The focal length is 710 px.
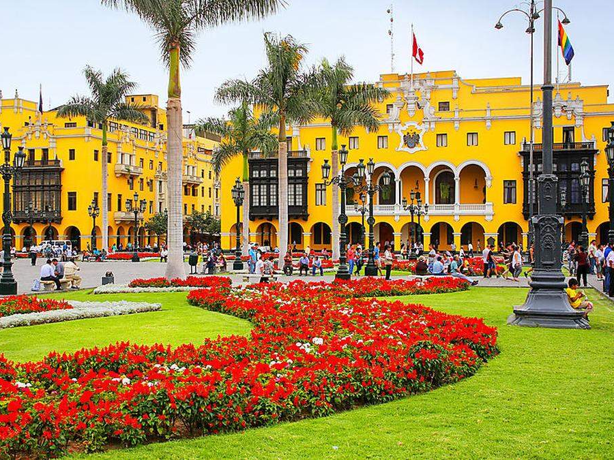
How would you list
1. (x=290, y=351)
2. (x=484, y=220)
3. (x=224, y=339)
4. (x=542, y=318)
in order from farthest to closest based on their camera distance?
1. (x=484, y=220)
2. (x=542, y=318)
3. (x=224, y=339)
4. (x=290, y=351)

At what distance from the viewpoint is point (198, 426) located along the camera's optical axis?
23.6ft

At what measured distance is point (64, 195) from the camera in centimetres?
6719

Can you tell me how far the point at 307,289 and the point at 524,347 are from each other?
928 cm

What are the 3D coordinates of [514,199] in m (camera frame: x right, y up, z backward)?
(16.41, 2.43, -57.14)

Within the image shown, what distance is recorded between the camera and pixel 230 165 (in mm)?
64322

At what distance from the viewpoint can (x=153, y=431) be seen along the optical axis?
690 centimetres

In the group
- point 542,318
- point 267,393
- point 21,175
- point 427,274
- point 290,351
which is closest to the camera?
point 267,393

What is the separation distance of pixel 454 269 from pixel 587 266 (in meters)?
6.46

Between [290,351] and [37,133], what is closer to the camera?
[290,351]

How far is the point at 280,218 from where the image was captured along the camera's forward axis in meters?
34.8

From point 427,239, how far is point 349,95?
68.6 ft

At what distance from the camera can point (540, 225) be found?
1467 cm

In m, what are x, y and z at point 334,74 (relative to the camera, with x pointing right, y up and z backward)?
(1.41, 7.99, -36.69)

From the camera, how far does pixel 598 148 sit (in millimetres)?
56470

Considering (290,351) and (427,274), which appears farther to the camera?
(427,274)

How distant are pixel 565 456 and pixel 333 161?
112 feet

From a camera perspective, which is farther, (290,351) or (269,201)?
(269,201)

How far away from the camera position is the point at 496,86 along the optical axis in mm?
63152

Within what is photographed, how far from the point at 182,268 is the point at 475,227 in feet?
132

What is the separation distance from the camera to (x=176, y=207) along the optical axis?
23227 mm

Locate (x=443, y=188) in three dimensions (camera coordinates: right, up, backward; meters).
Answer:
(11.45, 3.51, -60.61)

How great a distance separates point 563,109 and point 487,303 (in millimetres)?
42092
